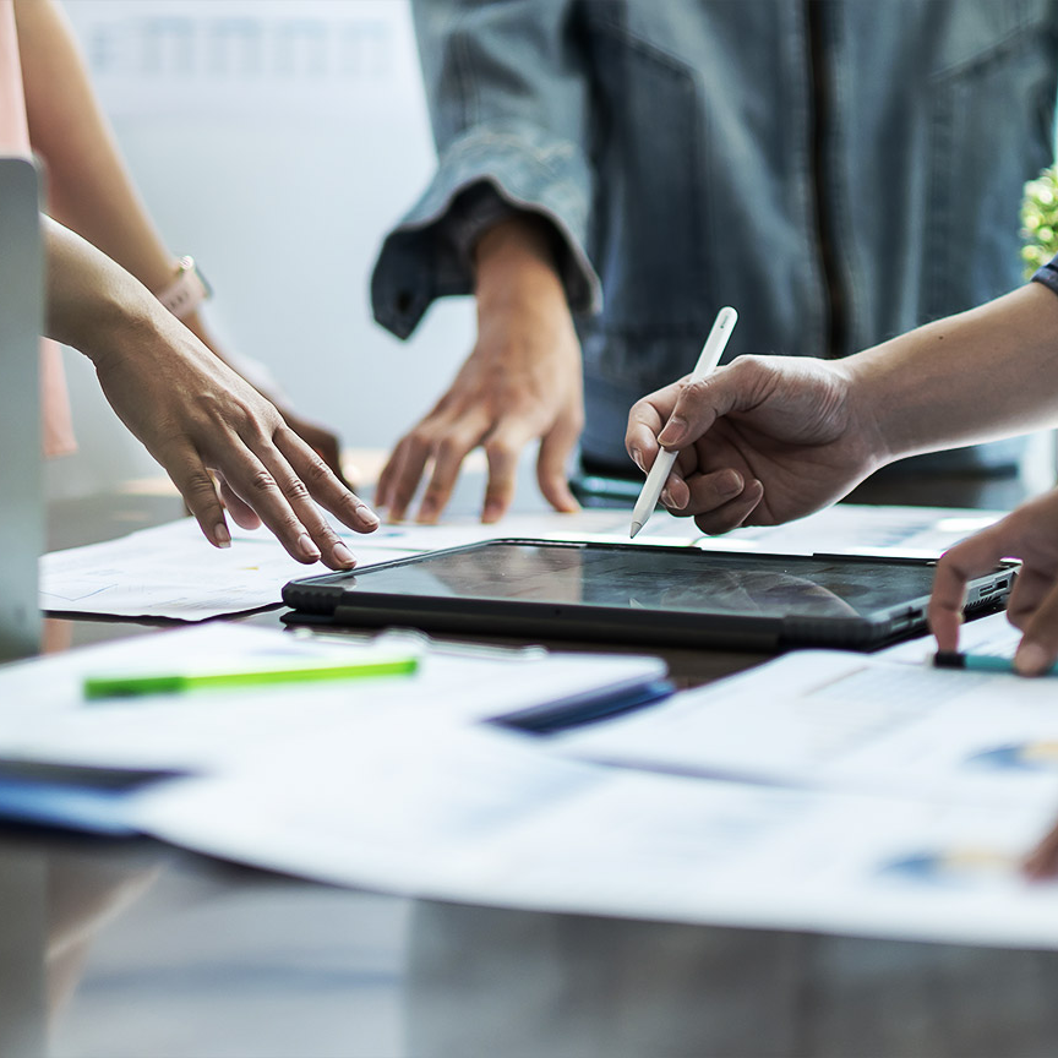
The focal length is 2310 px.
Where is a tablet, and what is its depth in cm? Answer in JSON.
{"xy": [639, 598], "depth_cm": 98.3}
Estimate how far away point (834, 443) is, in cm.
135.7
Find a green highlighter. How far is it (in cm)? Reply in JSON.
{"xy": [252, 676], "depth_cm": 77.9}
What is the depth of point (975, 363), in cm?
134.7
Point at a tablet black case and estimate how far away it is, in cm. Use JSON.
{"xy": [628, 619], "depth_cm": 94.5}
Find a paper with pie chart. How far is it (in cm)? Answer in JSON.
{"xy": [910, 725], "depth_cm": 75.9}
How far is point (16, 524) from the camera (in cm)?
85.2
